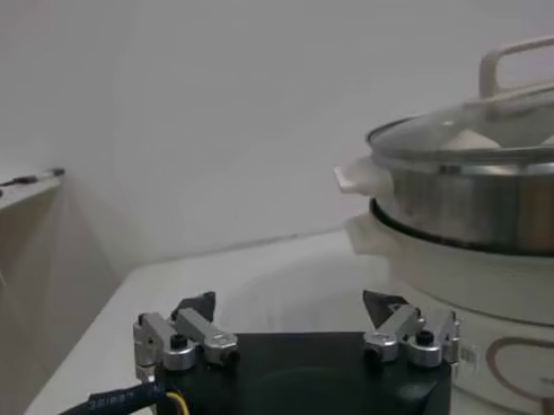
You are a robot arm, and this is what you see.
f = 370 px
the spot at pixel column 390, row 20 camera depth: 63.9 cm
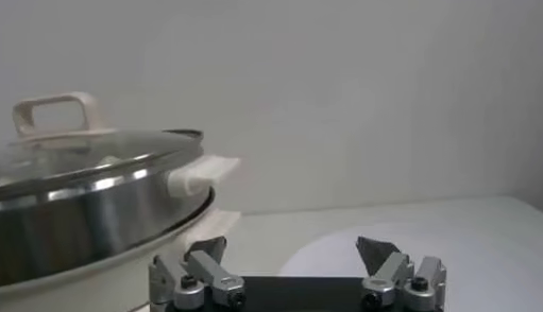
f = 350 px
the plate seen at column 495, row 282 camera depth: 41.0 cm
